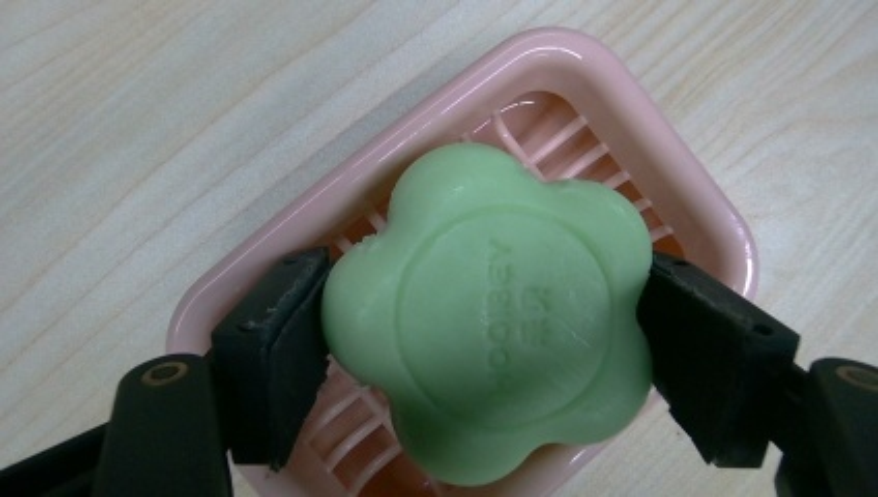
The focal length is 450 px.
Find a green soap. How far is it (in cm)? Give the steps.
Location: (479, 299)
Opposite edges: (324, 313), (634, 313)
Size in pixels = 634 - 324 = 310 px
Physical size: about 5.4 cm
Depth = focal length * physical size / size in pixels = 450 * 5.4 / 310 = 7.8 cm
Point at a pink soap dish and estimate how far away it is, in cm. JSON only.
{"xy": [547, 100], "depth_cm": 12.3}
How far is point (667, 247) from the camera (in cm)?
11.7
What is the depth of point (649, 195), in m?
0.113
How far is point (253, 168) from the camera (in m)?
0.128
